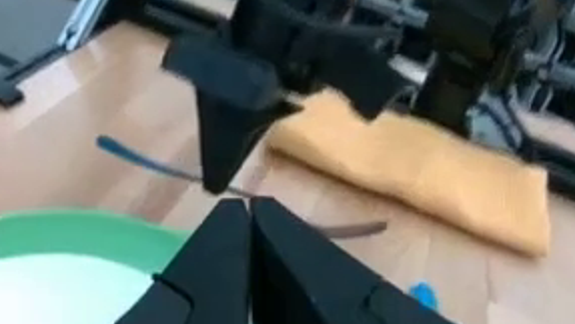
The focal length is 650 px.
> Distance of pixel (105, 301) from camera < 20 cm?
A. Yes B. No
B
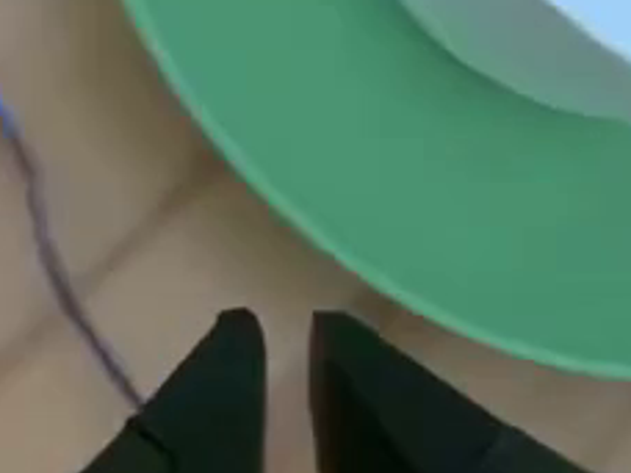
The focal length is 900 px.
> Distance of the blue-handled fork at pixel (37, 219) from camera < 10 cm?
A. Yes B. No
B
